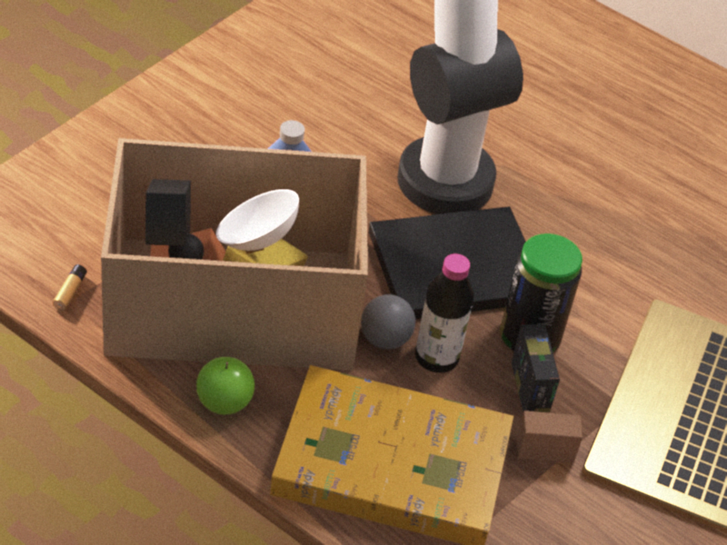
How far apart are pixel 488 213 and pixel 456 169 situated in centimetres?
7.3

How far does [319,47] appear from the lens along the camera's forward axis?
2.308 meters

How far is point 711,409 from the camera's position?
188.6 cm

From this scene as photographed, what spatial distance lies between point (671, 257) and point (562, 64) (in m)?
0.408

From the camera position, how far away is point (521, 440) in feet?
5.929

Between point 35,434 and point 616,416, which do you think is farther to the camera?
point 35,434

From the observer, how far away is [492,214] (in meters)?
2.069

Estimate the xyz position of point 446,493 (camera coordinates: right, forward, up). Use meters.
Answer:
(0.093, 1.731, -0.246)

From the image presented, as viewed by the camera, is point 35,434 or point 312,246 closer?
point 312,246

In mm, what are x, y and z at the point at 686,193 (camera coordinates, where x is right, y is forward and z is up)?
(451, 2171, 111)

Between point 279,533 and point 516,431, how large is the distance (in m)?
0.711

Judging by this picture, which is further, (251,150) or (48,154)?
(48,154)

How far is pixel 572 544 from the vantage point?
1.745 m

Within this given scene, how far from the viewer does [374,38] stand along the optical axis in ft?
7.666

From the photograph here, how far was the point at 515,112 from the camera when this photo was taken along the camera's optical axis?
7.391ft

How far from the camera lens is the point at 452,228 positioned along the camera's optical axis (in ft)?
6.705

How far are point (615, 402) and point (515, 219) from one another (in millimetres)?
314

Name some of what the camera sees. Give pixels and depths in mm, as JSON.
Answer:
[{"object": "jar", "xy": [542, 288], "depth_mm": 1833}, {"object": "box", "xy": [444, 234], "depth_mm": 2034}]
